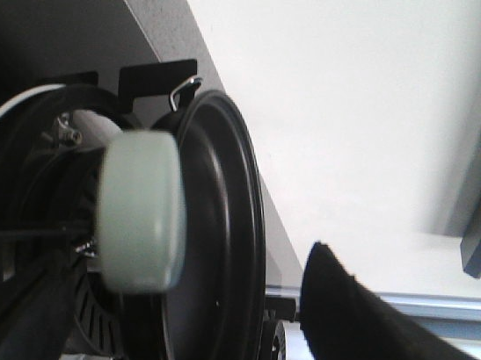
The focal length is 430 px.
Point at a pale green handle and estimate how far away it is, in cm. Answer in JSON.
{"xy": [142, 208], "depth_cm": 11.0}
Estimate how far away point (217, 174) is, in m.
0.273
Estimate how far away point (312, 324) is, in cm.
10.7
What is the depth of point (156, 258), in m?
0.111
